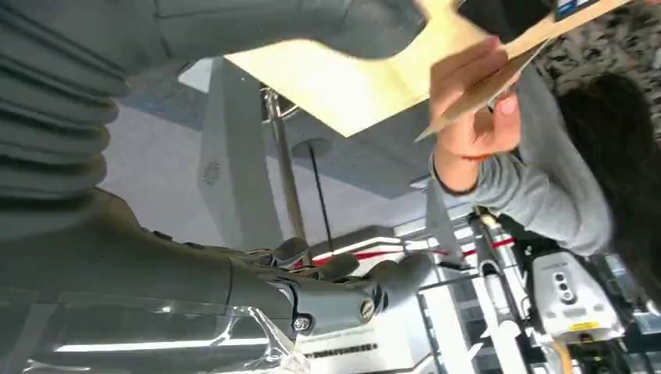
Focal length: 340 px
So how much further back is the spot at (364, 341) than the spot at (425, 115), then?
215 cm
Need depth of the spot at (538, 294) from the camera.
144 cm
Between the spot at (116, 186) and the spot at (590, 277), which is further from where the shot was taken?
the spot at (116, 186)
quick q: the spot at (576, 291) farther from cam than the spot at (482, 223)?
no
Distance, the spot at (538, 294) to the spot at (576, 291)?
14 cm
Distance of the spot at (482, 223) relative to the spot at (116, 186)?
238 cm
